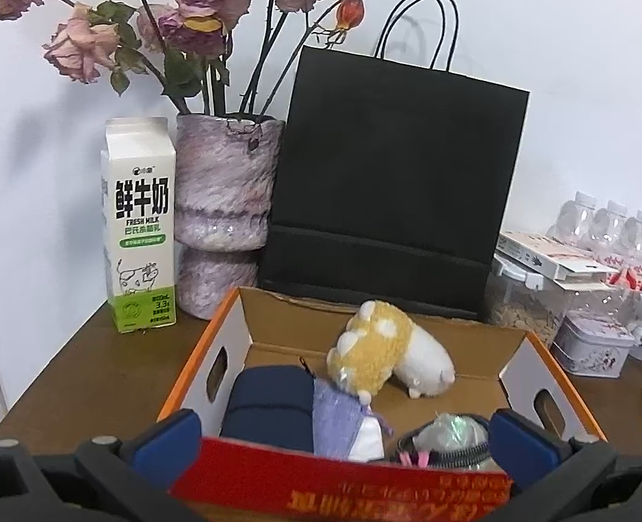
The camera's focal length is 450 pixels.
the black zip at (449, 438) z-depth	30.2 centimetres.
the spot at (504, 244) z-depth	54.0 centimetres.
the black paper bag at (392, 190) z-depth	47.9 centimetres.
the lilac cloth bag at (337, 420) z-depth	36.3 centimetres.
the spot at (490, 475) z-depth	24.9 centimetres.
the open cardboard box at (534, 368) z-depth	42.3 centimetres.
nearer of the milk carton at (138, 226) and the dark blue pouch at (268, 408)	The dark blue pouch.
